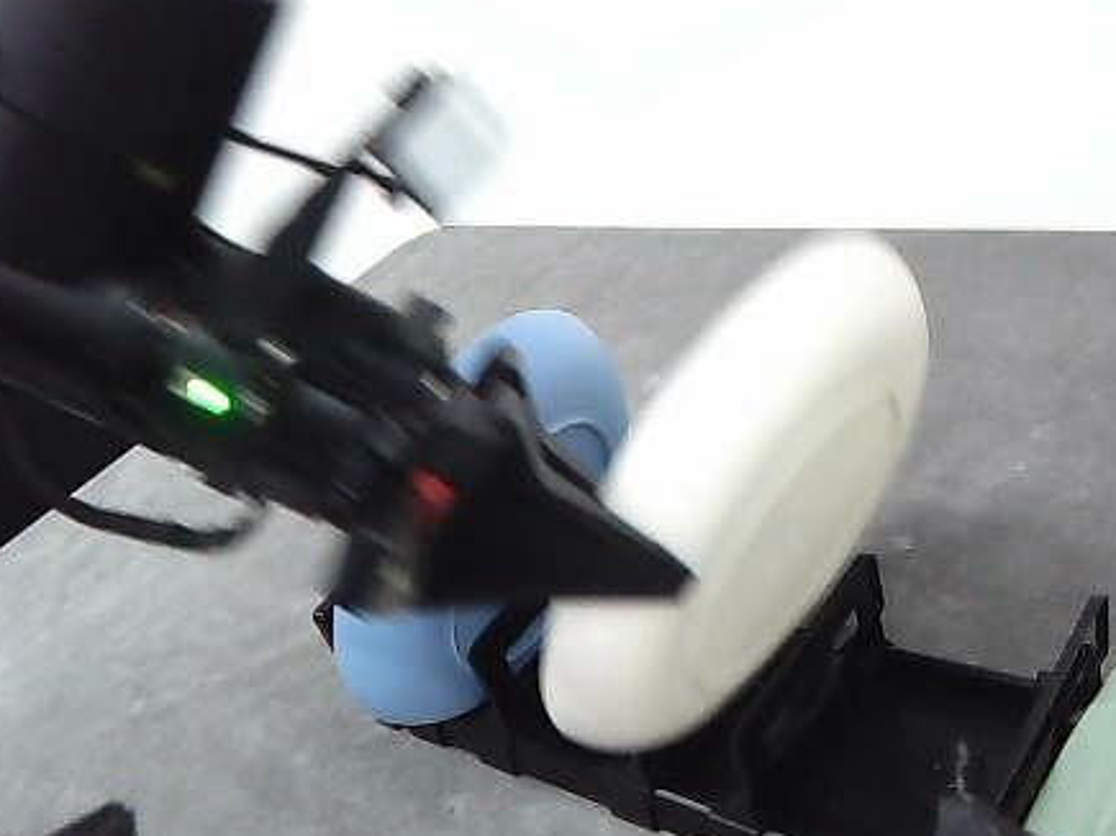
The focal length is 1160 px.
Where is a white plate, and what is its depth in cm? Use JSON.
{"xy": [758, 462], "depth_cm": 31.9}
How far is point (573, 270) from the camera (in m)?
0.943
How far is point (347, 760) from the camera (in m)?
0.587
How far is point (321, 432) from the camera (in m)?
0.305
